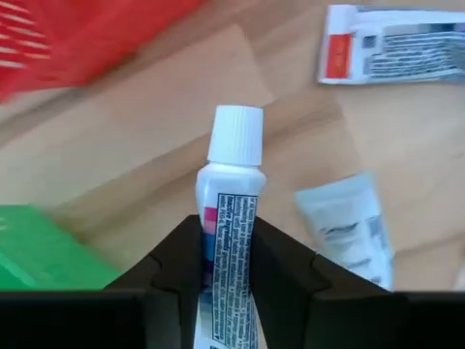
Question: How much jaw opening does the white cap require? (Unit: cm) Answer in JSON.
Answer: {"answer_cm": 1.6}

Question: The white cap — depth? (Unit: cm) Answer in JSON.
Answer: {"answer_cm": 9.5}

